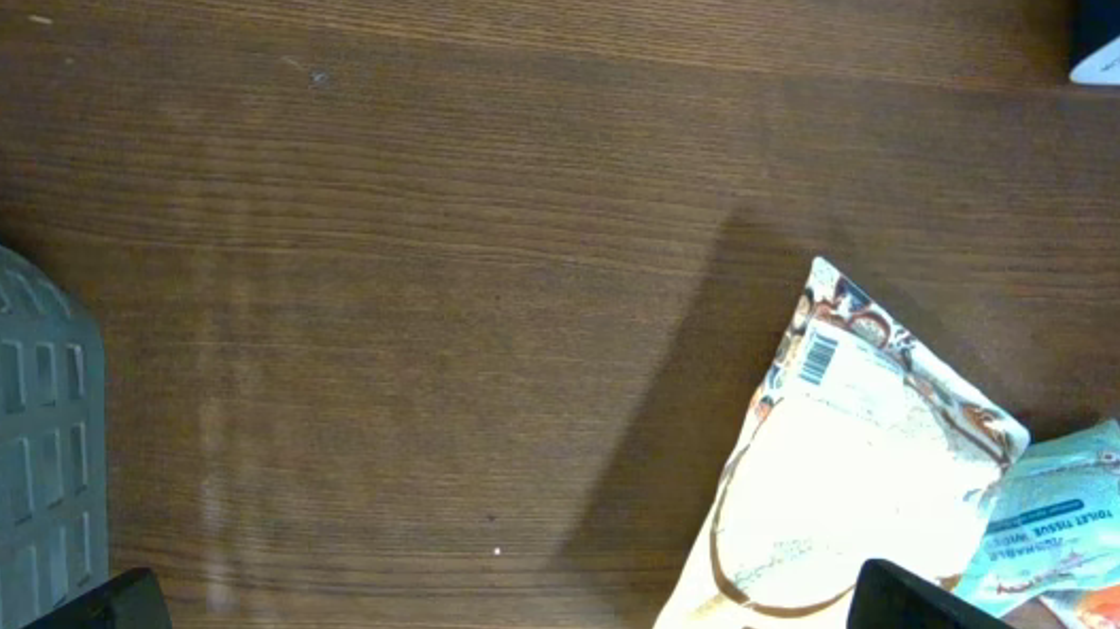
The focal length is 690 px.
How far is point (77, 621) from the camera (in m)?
0.08
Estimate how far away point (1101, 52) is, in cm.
33.0
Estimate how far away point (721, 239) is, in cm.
34.3
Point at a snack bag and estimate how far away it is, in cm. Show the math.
Location: (878, 449)
Opposite edges: (721, 479), (946, 580)
Span in pixels = sqrt((946 - 721)**2 + (580 - 479)**2) = 247 px
Physical span ~ 11.6 cm
Depth = focal length * physical span / span in pixels = 690 * 11.6 / 247 = 32.4 cm
